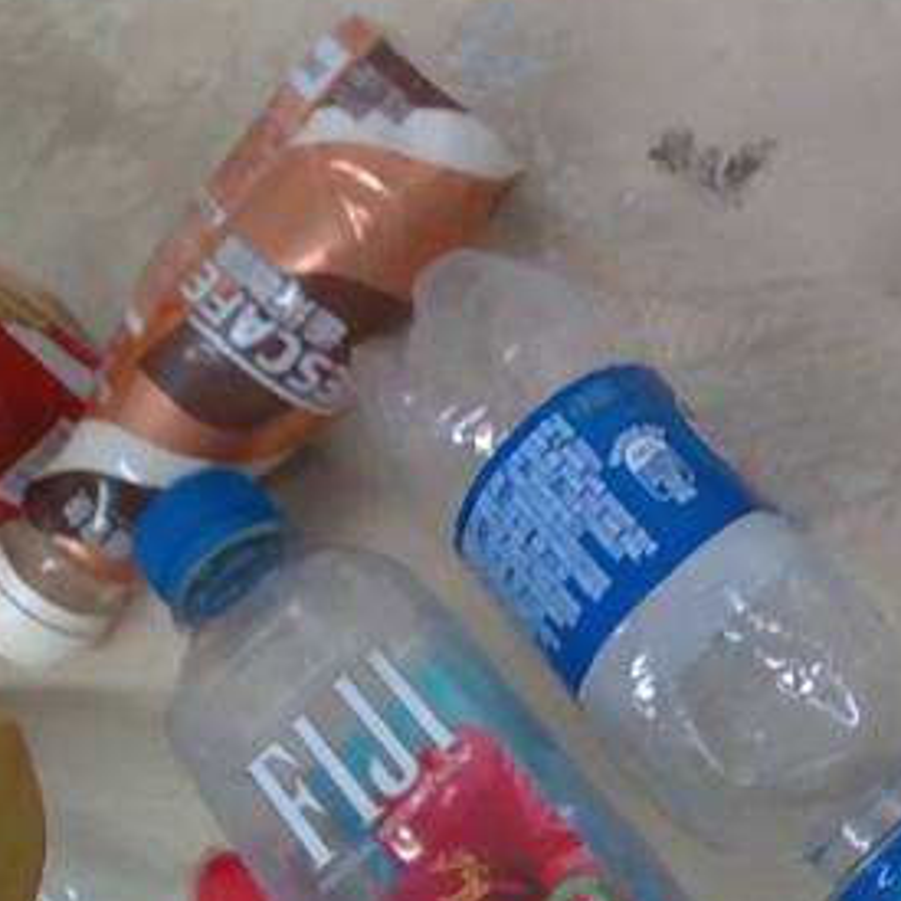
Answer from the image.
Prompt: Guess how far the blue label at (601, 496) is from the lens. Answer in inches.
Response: ~9.2 inches.

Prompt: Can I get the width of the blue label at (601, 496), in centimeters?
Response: ~4.9 centimeters.

